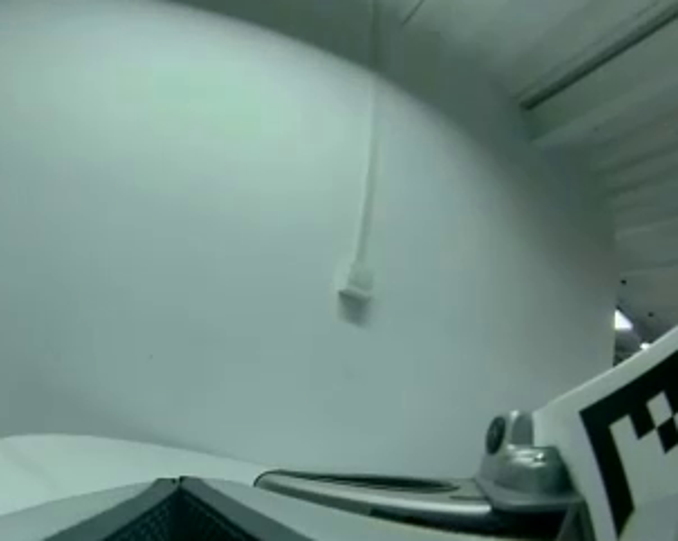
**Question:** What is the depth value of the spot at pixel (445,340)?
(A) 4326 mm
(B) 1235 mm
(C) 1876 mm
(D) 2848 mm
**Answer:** (B)

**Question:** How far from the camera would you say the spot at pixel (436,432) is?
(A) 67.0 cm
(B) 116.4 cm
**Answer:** (B)

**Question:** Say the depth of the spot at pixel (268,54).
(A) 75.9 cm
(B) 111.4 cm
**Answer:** (B)

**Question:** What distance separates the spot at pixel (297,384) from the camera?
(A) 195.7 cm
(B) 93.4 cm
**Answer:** (B)

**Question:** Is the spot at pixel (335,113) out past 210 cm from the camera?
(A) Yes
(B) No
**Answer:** (B)

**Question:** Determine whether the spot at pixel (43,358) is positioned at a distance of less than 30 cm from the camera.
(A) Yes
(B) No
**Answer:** (B)

